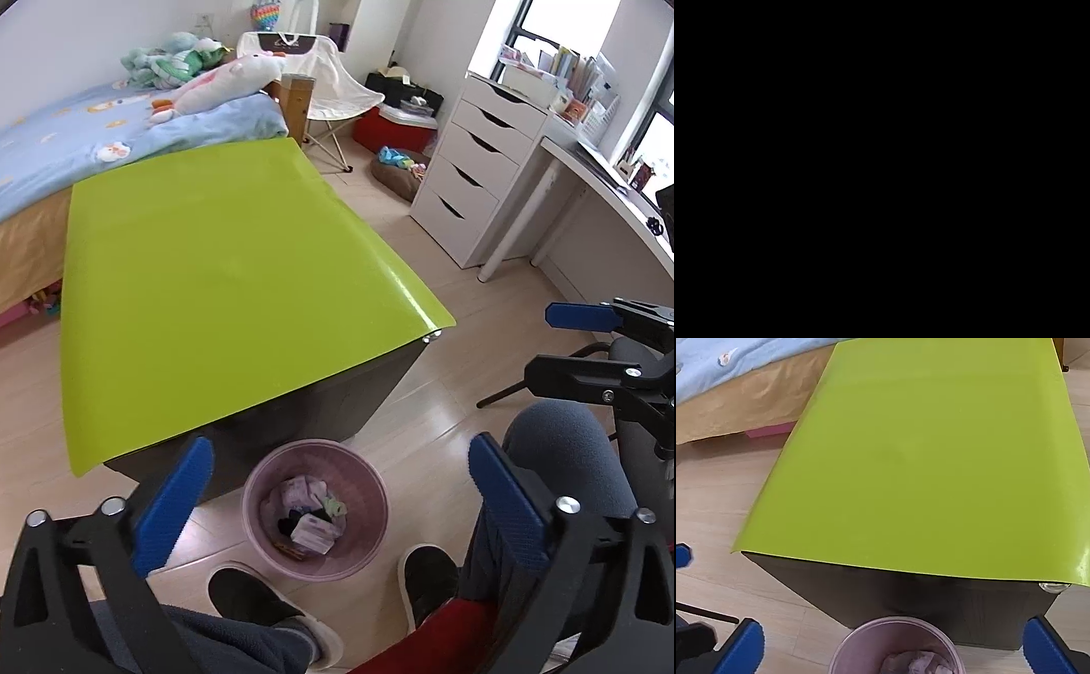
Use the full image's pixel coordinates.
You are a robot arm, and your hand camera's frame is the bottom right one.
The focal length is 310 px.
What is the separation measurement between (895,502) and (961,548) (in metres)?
0.097

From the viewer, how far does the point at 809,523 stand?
1.251 feet

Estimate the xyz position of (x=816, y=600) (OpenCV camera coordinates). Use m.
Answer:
(-0.118, 0.164, 0.521)

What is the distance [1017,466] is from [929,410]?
6.47 inches

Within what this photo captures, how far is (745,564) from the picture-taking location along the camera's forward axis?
35.23 inches

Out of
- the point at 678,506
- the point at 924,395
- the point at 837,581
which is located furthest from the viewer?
the point at 678,506

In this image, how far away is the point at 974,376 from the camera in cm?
47.4

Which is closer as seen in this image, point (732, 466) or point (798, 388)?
point (798, 388)

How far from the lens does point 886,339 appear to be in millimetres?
647

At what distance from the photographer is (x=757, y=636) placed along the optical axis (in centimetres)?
10.0

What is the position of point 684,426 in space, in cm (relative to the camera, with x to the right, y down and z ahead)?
(-86.9, -36.8, 114.2)

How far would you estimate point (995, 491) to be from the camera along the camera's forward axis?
33.3cm

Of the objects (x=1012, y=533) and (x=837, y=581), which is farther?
(x=837, y=581)

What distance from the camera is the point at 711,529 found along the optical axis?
104.9 centimetres

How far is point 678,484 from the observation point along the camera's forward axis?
1.343m

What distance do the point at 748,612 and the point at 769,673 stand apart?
0.193 m

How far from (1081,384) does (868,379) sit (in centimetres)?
90.6
